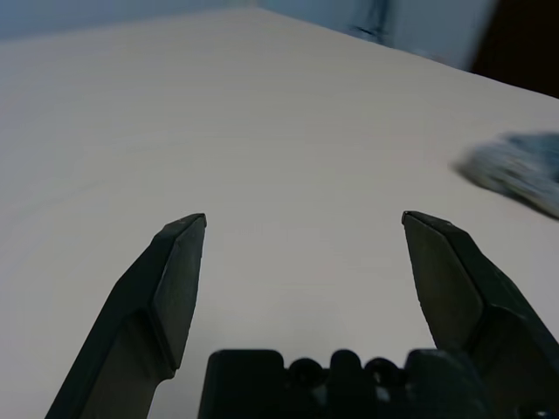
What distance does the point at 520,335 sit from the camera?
0.071 metres

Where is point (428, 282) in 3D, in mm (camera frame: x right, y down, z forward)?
(45, 22, 105)

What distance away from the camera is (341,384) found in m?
0.058

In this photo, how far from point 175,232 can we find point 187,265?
0.011 m

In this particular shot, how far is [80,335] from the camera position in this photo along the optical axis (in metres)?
0.232

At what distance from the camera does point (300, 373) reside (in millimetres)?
63

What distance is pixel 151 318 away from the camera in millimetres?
77

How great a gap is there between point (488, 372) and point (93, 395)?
84 millimetres

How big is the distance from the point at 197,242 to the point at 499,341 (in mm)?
86

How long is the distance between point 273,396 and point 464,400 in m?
0.030

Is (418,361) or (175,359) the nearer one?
(418,361)

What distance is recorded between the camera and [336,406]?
0.054 metres

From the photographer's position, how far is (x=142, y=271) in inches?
3.33

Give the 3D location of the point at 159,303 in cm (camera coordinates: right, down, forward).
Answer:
(-2.8, 2.1, 8.0)

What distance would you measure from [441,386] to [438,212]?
0.355 metres

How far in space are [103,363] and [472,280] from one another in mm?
82

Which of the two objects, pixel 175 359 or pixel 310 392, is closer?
pixel 310 392

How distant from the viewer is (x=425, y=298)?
0.346 feet

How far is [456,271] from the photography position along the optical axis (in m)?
0.089

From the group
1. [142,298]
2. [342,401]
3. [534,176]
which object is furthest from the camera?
[534,176]

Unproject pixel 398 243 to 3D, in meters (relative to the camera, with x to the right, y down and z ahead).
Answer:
(0.117, 0.031, 0.337)

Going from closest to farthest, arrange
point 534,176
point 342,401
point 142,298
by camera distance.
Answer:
point 342,401, point 142,298, point 534,176
